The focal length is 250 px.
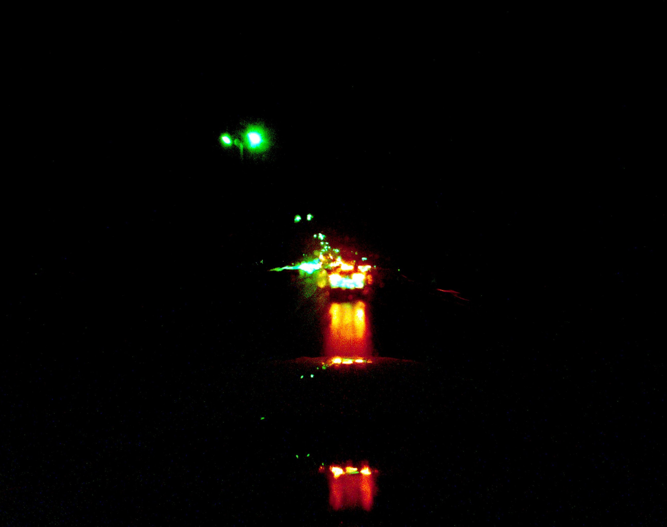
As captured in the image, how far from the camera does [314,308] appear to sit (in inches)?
334

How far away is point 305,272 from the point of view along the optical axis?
40.6 meters

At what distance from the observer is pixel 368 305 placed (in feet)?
29.7

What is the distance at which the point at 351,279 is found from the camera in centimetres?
1159

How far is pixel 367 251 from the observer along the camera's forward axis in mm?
73896

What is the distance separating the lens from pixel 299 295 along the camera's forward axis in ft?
40.7

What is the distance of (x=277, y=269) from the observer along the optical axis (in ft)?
86.0

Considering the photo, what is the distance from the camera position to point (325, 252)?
7738 centimetres

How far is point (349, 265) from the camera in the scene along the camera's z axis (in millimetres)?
11928

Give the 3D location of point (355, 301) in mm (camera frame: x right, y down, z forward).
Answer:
(811, 1809, 11477)

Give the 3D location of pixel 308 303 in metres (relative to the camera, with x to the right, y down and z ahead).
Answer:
(-1.15, 1.58, 9.68)

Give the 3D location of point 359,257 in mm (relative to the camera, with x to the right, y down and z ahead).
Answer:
(6278, -1287, 74084)

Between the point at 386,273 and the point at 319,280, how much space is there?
4779 centimetres

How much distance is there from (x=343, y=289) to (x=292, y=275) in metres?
19.9
